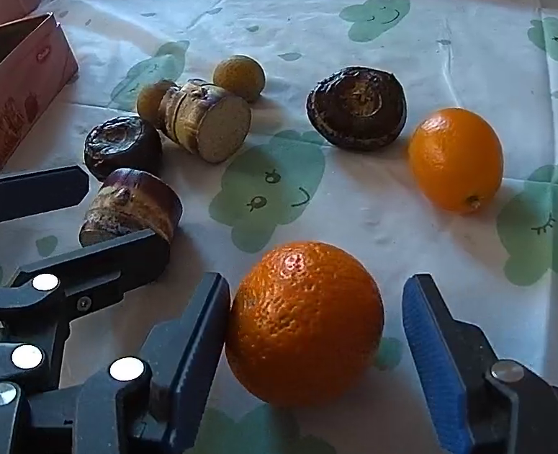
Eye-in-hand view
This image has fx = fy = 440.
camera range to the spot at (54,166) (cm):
22.0
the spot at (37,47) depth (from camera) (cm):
24.5
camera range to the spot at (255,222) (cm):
17.2
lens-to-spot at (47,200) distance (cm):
15.7
